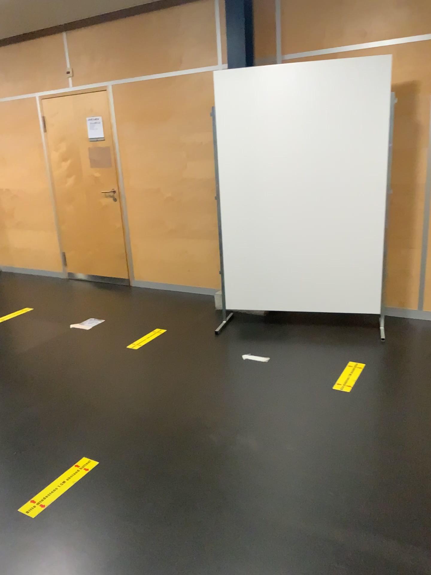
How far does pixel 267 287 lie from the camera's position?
3795 millimetres

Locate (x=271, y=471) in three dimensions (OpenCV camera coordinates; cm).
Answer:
(26, 86, 217)

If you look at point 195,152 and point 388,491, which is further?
point 195,152

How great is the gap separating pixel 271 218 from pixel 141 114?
1.91 metres

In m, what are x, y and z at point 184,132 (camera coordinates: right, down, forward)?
(-0.28, -1.39, 4.46)

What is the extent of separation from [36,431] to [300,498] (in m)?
1.46

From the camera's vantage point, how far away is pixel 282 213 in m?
3.60

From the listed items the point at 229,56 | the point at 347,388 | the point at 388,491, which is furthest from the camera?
the point at 229,56

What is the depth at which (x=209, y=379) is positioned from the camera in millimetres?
3062

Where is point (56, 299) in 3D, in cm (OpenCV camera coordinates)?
(-160, 18, 481)

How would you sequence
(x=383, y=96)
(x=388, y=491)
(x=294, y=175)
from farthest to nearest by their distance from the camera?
(x=294, y=175) → (x=383, y=96) → (x=388, y=491)

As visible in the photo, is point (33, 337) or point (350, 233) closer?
point (350, 233)

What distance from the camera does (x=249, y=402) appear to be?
2768 mm

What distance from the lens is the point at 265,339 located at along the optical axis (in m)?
3.61

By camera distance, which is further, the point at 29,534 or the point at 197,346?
the point at 197,346

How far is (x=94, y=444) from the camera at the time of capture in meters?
2.43

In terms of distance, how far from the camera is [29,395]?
118 inches

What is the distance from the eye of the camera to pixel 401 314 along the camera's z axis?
3.85 metres

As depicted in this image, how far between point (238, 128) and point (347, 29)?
3.64ft

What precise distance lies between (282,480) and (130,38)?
4.07 metres

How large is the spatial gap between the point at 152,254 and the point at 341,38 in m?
2.63

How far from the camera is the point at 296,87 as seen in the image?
3.31 metres

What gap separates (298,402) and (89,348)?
5.58 feet
